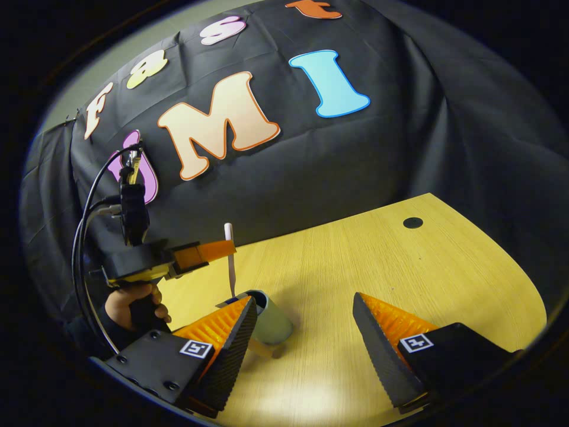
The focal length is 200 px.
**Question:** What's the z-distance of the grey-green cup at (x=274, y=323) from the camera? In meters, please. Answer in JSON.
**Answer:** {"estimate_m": 0.239}

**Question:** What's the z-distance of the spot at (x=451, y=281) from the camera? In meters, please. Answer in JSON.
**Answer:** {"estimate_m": 0.206}

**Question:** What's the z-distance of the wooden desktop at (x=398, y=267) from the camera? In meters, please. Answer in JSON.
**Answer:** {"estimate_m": 0.307}

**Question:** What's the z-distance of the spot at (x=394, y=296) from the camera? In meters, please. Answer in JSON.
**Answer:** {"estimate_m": 0.251}

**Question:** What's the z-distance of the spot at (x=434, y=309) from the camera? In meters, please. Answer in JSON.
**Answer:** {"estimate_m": 0.184}

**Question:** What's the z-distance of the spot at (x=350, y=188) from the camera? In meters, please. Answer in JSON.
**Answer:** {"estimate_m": 0.545}

